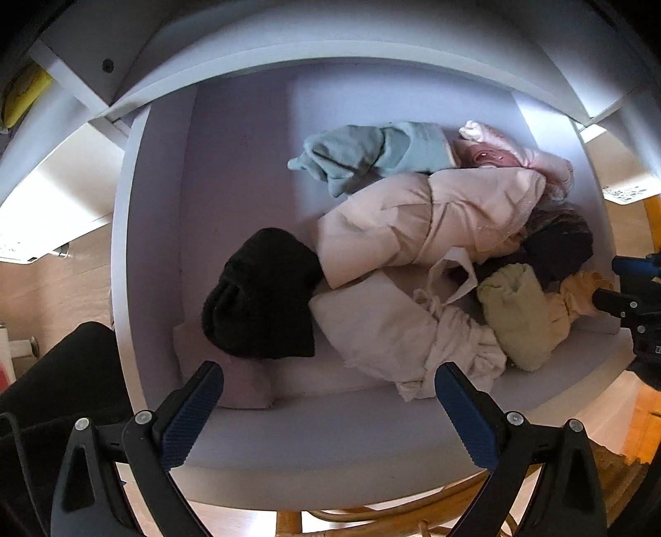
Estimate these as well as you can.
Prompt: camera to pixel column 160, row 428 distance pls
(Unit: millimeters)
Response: 60mm

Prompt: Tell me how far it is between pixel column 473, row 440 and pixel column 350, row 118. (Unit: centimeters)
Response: 41.8cm

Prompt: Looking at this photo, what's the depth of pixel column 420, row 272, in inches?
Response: 12.2in

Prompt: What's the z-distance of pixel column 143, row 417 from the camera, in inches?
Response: 2.5in

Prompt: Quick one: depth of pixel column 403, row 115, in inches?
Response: 13.3in

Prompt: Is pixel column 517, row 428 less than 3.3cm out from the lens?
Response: Nope

